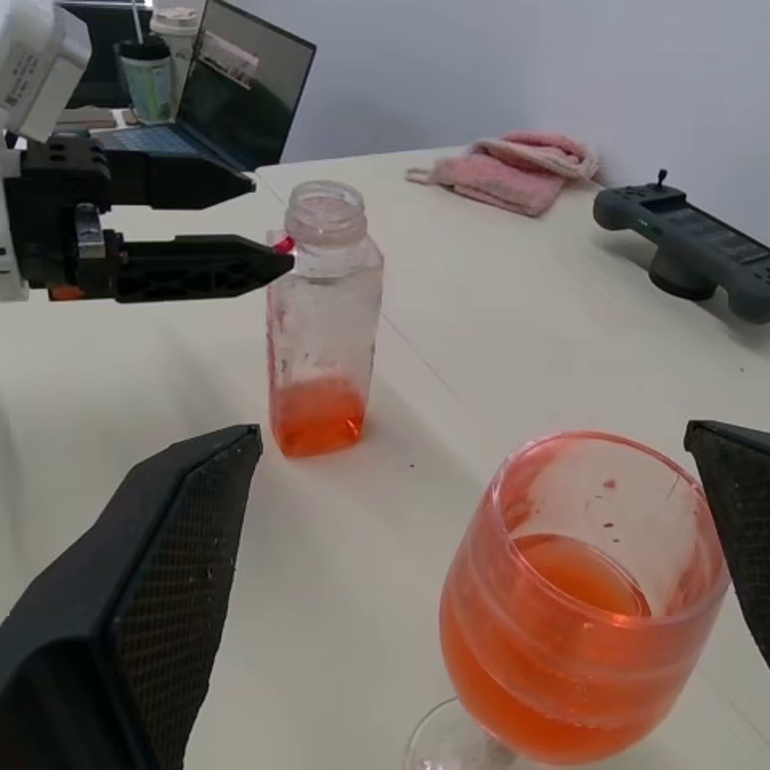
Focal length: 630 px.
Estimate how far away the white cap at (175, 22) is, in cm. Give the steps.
Real size ≈ 8.0 cm
Opposite edges: (151, 22), (198, 22)
Size in pixels = 198 - 151 = 47 px
Distance = focal length · real size / size in pixels = 630 · 8.0 / 47 = 107.2 cm
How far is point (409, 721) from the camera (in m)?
0.269
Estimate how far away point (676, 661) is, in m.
0.152
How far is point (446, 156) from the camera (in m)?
0.790
